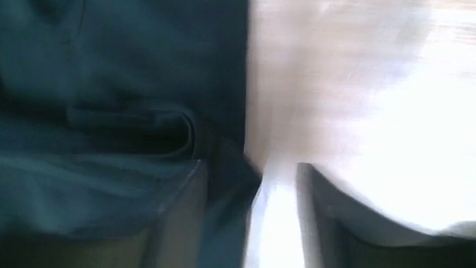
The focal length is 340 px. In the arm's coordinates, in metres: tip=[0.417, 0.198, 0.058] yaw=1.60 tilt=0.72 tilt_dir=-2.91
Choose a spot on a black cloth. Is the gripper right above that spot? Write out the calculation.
Black cloth: at (110, 19)
Going straight down, the gripper lands at: (263, 148)
Gap right in the picture ≈ -0.082 m
Gap up in the picture ≈ 0.068 m
Picture right, in the arm's axes = (cos(yaw), sin(yaw)) = (cos(1.60), sin(1.60)) = (-0.029, 1.000)
Picture up, in the arm's axes = (-sin(yaw), cos(yaw)) = (-1.000, -0.029)
Move = gap right × picture right + gap up × picture up = -0.082 × (-0.029, 1.000) + 0.068 × (-1.000, -0.029) = (-0.066, -0.084) m
Goal = tip + move = (0.417, 0.198) + (-0.066, -0.084) = (0.351, 0.114) m
Length of the move = √((-0.066)² + (-0.084)²) = 0.107 m
Lined up (within 0.02 m)? 0.107 ≥ 0.02, so no
